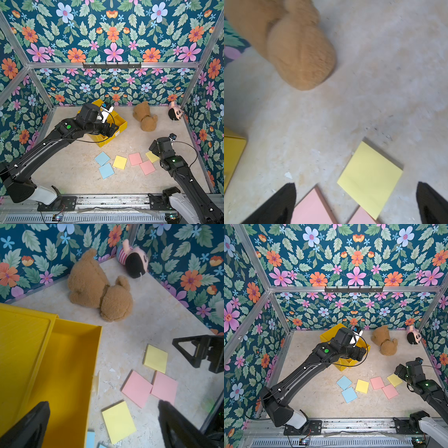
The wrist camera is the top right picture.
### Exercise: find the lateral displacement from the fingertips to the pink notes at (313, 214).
left 0.069 meters

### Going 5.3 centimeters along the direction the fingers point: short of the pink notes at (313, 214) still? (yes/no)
yes

